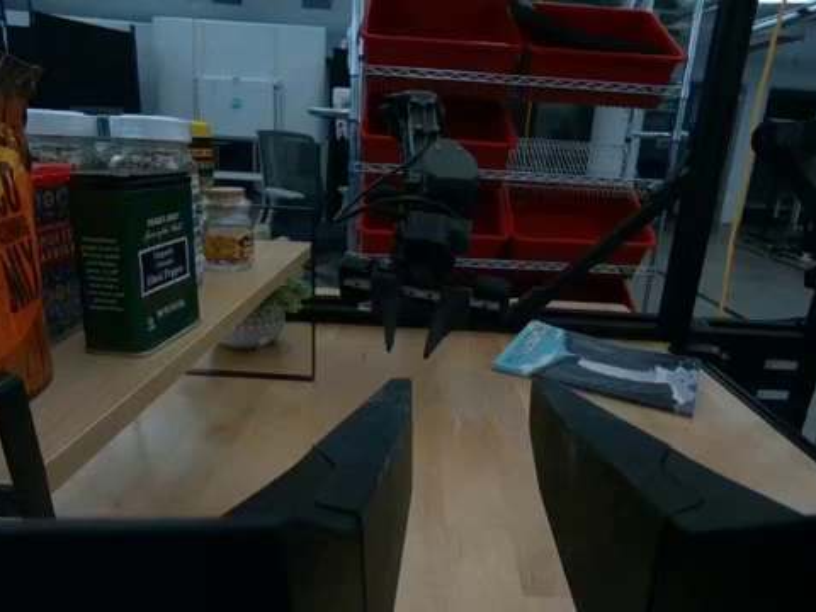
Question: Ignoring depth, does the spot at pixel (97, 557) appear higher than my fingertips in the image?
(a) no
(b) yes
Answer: (a) no

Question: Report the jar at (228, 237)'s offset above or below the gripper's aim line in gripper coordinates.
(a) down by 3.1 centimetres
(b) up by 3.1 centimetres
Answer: (a) down by 3.1 centimetres

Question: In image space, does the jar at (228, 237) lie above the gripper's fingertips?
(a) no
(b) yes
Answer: (b) yes

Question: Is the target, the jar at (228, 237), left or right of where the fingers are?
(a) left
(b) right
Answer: (a) left

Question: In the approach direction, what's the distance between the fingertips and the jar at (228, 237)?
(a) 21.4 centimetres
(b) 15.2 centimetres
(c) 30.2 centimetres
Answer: (c) 30.2 centimetres

